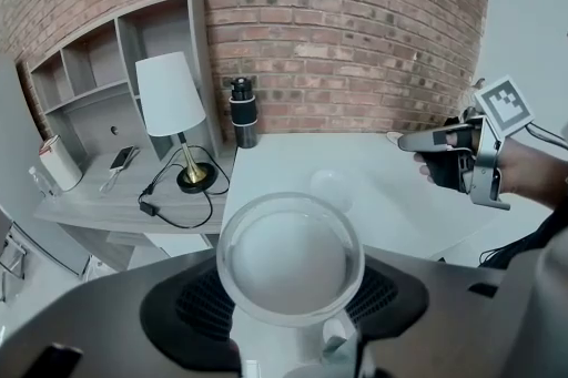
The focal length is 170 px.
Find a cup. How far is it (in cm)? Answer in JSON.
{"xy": [291, 257], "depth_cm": 8.6}
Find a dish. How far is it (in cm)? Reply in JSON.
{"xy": [331, 183], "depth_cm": 49.3}
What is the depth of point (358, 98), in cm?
67.0
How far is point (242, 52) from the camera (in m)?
0.518
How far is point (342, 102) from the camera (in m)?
0.676
